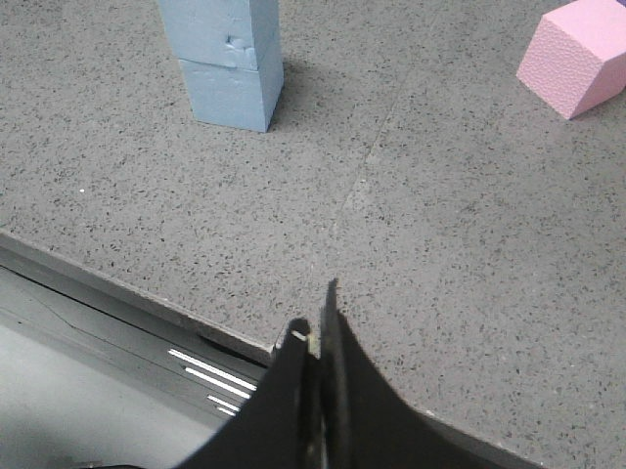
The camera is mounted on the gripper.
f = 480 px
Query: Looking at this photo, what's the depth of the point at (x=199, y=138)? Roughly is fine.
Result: Approx. 38 cm
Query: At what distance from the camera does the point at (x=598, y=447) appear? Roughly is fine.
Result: Approx. 26 cm
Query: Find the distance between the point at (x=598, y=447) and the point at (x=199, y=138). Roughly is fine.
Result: Approx. 33 cm
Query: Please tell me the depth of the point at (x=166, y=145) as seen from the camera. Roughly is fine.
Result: Approx. 38 cm
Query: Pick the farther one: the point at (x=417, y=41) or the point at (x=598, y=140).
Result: The point at (x=417, y=41)
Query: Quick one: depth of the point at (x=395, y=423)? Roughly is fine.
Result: Approx. 7 cm
